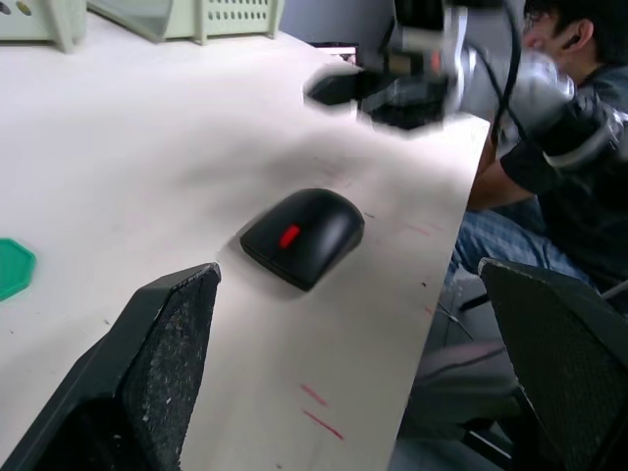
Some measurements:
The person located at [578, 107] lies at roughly 0.33 m from the camera.
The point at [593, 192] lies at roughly 0.37 m from the camera.
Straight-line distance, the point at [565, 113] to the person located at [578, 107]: 0.01 m.
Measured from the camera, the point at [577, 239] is 0.90 m away.
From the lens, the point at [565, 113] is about 0.33 m away.
